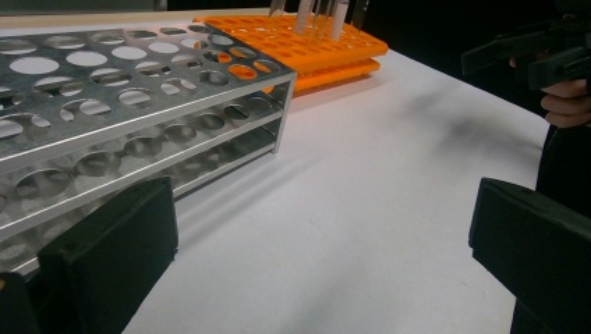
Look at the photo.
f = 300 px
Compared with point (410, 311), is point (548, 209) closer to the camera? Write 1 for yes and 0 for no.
1
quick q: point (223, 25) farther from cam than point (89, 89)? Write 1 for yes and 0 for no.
1
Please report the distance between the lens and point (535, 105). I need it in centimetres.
55.1
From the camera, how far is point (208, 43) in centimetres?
21.3
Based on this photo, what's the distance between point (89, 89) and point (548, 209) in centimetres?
17.5
